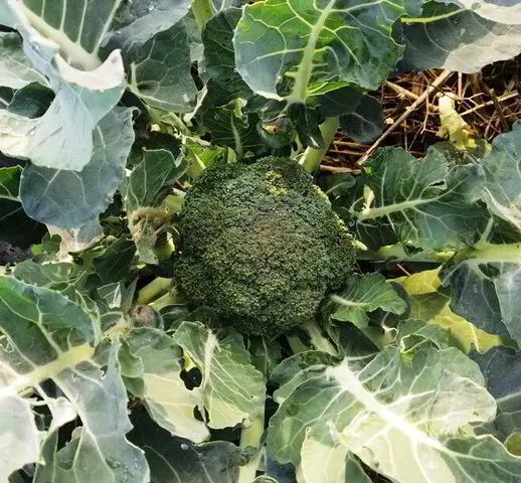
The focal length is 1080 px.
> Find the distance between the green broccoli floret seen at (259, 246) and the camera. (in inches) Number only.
35.7
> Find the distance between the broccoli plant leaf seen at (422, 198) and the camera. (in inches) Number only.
35.8
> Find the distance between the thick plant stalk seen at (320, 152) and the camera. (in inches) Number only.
39.0
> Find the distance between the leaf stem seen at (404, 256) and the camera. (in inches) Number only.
38.1
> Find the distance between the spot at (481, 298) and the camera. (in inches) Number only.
36.3
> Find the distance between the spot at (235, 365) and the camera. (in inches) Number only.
35.0
